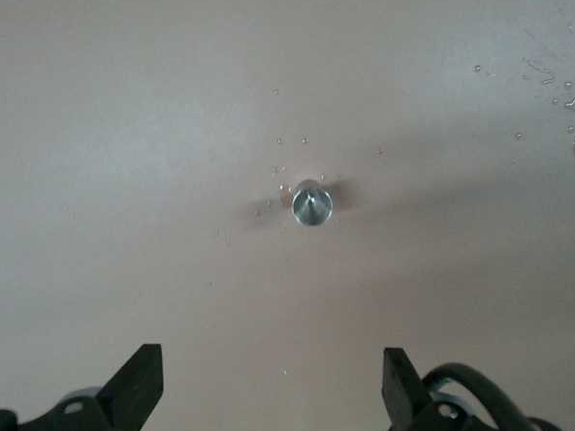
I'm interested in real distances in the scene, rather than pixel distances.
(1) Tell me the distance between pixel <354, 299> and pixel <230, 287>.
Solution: 199mm
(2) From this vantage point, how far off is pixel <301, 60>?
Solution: 528mm
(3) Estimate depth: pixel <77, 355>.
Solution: 624mm
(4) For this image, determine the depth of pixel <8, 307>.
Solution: 608mm
